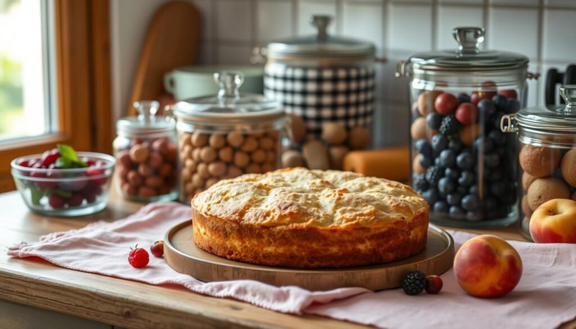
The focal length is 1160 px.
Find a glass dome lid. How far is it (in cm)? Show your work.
Pixel: (464, 55)
Endpoints: (399, 62), (527, 57)
Size in pixels = √((527 − 399)² + (62 − 57)²) = 128 px
Actual size ≈ 16.3 cm
Distance from the camera = focal length × actual size / size in pixels = 1160 × 16.3 / 128 = 147.7 cm
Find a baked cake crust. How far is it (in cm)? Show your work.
Pixel: (309, 219)
Endpoints: (193, 217), (427, 221)
Size in pixels = √((427 − 193)² + (221 − 217)²) = 234 px
Actual size ≈ 25.6 cm
Distance from the camera = focal length × actual size / size in pixels = 1160 × 25.6 / 234 = 126.9 cm
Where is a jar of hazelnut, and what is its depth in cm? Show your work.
Pixel: (225, 135)
Endpoints: (180, 179), (270, 99)
Size in pixels = √((270 − 180)² + (179 − 99)²) = 120 px
Actual size ≈ 16.3 cm
Distance from the camera = focal length × actual size / size in pixels = 1160 × 16.3 / 120 = 157.6 cm
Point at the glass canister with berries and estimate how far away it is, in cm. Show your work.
Pixel: (465, 131)
Endpoints: (462, 27), (469, 226)
Size in pixels = √((469 − 462)² + (226 − 27)²) = 199 px
Actual size ≈ 25.1 cm
Distance from the camera = focal length × actual size / size in pixels = 1160 × 25.1 / 199 = 146.3 cm
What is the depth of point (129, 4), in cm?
188.9
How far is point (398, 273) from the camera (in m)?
1.250
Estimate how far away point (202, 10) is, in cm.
200.7
